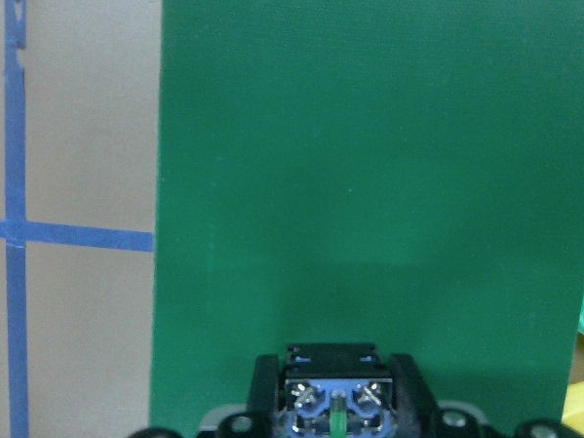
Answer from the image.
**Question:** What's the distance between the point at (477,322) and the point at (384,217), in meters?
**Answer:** 0.050 metres or so.

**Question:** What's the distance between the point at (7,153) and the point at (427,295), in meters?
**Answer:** 0.207 metres or so.

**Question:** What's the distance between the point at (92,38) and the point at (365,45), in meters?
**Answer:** 0.140 metres or so.

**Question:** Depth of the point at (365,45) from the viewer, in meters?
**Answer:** The point at (365,45) sits about 0.145 metres away.

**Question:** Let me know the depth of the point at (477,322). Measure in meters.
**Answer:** About 0.156 metres from the camera.

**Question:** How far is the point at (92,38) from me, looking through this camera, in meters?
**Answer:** Close to 0.215 metres.

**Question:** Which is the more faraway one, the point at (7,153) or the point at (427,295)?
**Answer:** The point at (7,153).

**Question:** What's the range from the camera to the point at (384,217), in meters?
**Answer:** Looks like 0.152 metres.

